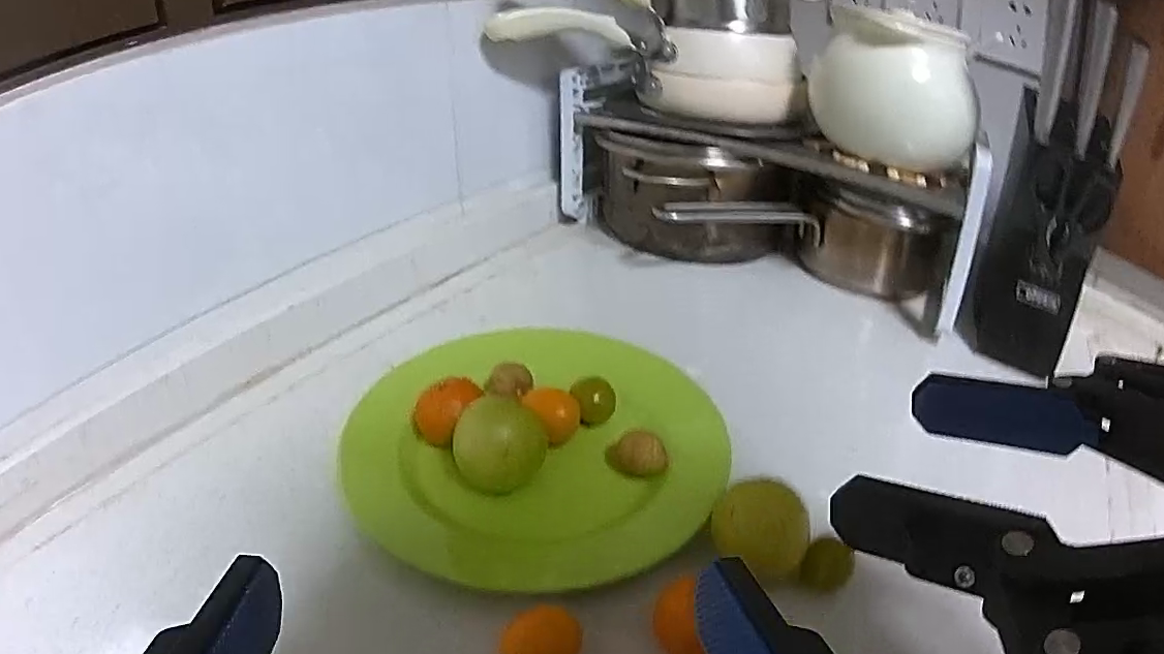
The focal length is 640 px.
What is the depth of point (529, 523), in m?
0.321
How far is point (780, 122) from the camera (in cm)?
49.2
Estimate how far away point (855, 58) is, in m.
0.380
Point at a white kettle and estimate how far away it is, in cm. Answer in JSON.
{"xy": [892, 92], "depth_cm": 36.8}
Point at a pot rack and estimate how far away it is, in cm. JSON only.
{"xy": [702, 132], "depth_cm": 49.7}
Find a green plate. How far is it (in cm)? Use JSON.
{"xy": [660, 521], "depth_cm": 30.3}
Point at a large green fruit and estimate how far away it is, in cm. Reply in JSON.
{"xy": [497, 445], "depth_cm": 31.8}
